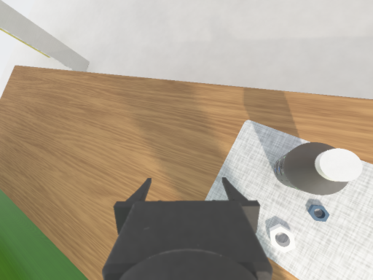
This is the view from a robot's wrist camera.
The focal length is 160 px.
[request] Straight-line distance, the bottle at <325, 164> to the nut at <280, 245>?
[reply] About 0.233 m apart.
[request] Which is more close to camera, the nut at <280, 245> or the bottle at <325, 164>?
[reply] The bottle, by the look of it.
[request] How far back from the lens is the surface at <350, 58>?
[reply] Approximately 0.861 m.
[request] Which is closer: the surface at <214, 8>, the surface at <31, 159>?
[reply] The surface at <31, 159>, it seems.
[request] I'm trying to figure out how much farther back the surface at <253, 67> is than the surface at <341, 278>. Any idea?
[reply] I'd say 0.793 m.
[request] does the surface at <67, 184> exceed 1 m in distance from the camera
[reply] no
